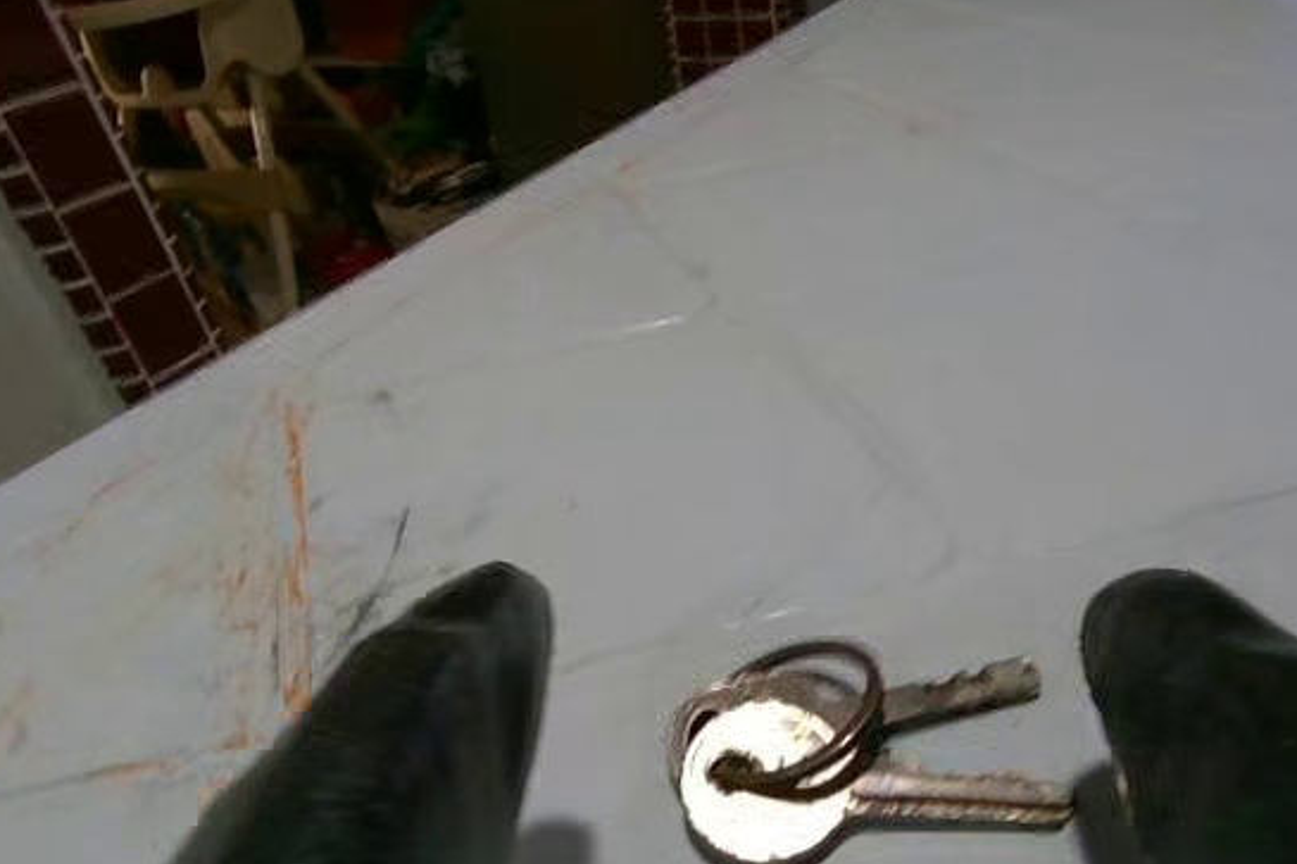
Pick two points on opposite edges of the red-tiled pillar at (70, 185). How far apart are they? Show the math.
Real size ~ 6.4 cm
Edge pixels: (15, 214), (125, 158)
Size in the image = sqrt((125 - 15)**2 + (214 - 158)**2) = 123 px
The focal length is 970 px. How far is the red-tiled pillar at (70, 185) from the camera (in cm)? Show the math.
Depth = focal length * real size / size in the image = 970 * 6.4 / 123 = 50.5 cm
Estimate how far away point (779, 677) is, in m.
0.14
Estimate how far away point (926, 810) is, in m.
0.12
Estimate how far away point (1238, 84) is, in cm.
34.6
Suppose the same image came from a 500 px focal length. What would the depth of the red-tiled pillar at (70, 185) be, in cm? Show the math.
Depth = focal length * real size / size in the image = 500 * 6.4 / 123 = 26.0 cm
